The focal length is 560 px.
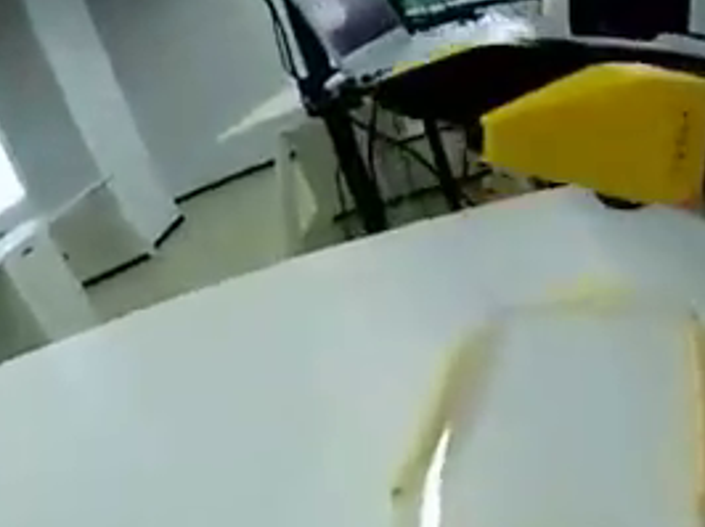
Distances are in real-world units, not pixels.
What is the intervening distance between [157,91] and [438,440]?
5.08 metres

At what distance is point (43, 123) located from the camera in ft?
12.34

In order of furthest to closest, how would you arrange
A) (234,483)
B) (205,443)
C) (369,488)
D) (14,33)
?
(14,33) → (205,443) → (234,483) → (369,488)

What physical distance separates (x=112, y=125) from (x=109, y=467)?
3942mm

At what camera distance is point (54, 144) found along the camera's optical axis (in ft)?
12.52

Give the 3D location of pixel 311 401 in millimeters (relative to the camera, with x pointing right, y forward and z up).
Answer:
(-37, 476, -118)

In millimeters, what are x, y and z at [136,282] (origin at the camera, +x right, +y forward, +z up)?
(-1590, 3901, -92)

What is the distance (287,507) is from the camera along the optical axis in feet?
1.17

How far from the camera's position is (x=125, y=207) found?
3.93 metres

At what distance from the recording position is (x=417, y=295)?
0.58 meters

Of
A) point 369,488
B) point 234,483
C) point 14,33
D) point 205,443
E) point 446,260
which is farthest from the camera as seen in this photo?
point 14,33

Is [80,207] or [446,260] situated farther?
[80,207]

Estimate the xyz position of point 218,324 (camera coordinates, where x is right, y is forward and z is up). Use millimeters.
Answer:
(-194, 791, -83)

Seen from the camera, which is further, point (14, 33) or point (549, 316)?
point (14, 33)

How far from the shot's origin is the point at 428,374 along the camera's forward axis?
433 mm

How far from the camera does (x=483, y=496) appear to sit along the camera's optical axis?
0.949 feet

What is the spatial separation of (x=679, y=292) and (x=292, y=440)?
1.084ft

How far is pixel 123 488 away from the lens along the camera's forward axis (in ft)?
1.56

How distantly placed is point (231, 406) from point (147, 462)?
10.5cm

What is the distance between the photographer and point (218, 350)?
0.69 m

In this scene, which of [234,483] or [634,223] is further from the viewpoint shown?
[634,223]

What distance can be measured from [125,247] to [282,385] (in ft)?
12.82

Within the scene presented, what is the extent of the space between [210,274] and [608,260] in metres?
3.46
